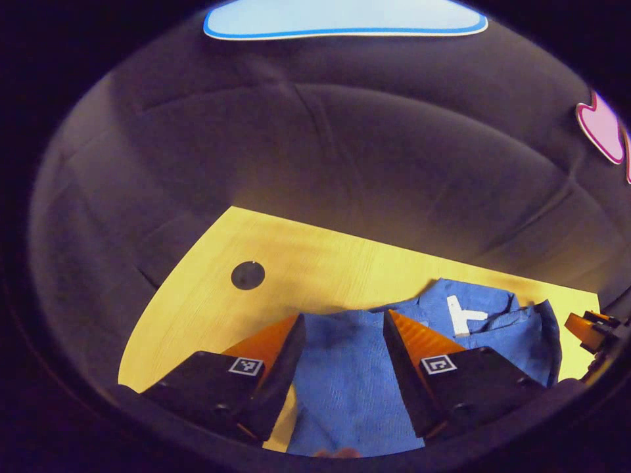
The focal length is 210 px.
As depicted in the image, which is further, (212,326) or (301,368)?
(212,326)

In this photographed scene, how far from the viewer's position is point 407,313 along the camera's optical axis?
25.7cm

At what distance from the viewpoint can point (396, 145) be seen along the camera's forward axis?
0.208m

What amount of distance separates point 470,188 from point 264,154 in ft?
0.982

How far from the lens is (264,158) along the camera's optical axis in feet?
1.008

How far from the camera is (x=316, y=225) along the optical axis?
0.416m

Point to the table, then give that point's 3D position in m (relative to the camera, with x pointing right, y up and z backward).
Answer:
(196, 295), at (-0.223, -0.121, -0.331)

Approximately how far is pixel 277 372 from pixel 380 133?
25.5 centimetres

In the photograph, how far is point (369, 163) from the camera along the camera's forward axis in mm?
246

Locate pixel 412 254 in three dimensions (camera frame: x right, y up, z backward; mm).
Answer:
(181, -38, -362)

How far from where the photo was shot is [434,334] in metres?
0.095

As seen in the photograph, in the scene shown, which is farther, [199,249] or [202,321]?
[199,249]

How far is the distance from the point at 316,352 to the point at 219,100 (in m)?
0.418

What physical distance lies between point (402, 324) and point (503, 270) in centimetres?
37.4

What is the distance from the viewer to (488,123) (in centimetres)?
12.8

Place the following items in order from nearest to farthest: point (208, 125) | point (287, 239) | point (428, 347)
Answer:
point (428, 347) < point (208, 125) < point (287, 239)

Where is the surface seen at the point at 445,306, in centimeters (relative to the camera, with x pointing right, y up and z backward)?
(19.8, -12.3, -26.1)

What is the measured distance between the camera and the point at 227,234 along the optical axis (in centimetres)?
44.2
